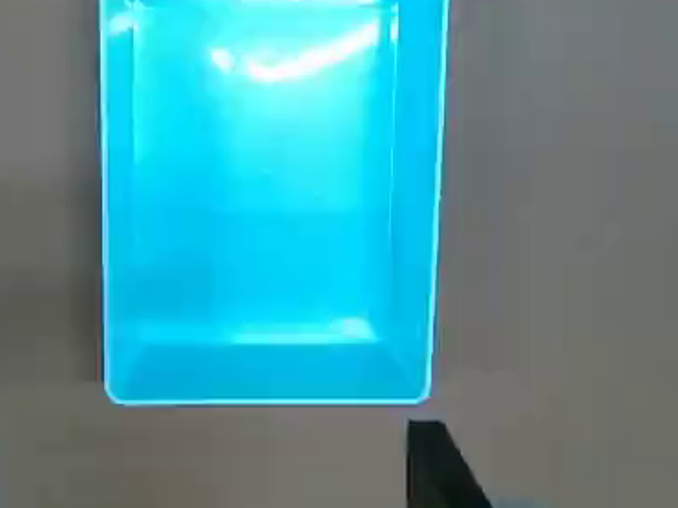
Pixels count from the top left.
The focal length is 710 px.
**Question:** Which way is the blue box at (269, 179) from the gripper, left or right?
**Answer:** right

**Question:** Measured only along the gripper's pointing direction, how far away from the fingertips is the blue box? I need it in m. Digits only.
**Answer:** 0.447

